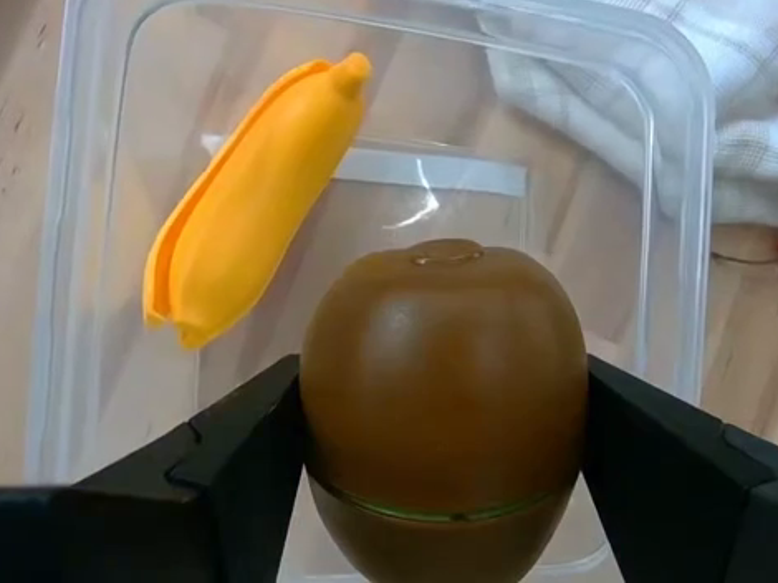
greater camera distance (the brown ball located at (446, 358), the yellow toy banana located at (232, 226)): the yellow toy banana
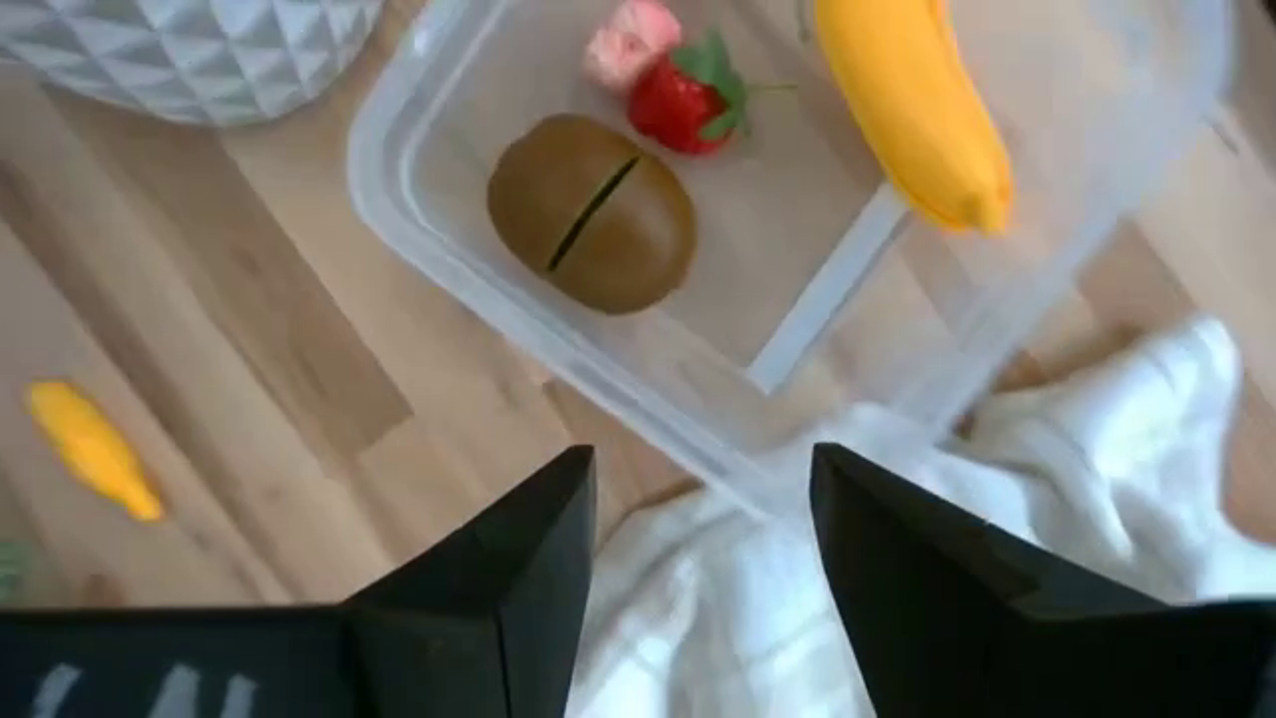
greater camera distance (the white patterned plant pot located at (224, 62), the tupperware located at (844, 308)): the tupperware
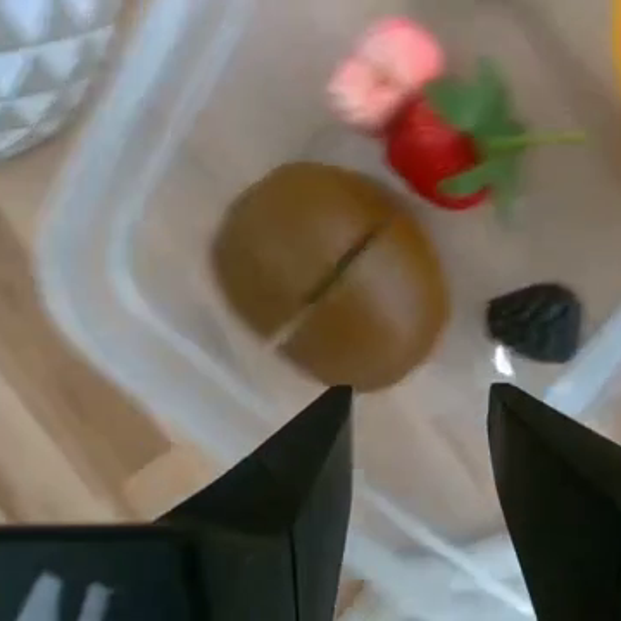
greater camera distance (the brown ball located at (326, 266), the tiny dark bumpy berry located at (533, 316)): the tiny dark bumpy berry
